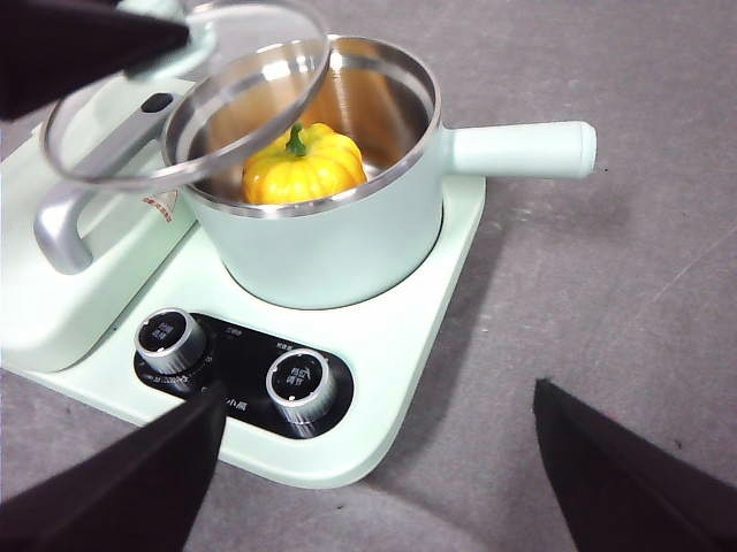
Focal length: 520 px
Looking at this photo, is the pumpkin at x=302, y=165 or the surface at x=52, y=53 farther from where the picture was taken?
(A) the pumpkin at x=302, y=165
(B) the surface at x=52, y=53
A
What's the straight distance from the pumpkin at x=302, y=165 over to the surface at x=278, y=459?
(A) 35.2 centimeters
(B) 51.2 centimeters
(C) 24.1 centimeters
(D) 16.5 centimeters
D
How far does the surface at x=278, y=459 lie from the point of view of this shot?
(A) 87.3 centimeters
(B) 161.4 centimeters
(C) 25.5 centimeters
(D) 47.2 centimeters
C
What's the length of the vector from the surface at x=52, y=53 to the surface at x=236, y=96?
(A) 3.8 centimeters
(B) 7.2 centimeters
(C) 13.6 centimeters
C
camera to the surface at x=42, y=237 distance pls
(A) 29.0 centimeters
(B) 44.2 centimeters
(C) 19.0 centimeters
A
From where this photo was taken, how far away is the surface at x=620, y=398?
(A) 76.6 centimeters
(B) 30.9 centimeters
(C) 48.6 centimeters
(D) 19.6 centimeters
B
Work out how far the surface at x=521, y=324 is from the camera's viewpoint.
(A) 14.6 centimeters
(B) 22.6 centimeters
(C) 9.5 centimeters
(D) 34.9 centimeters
D
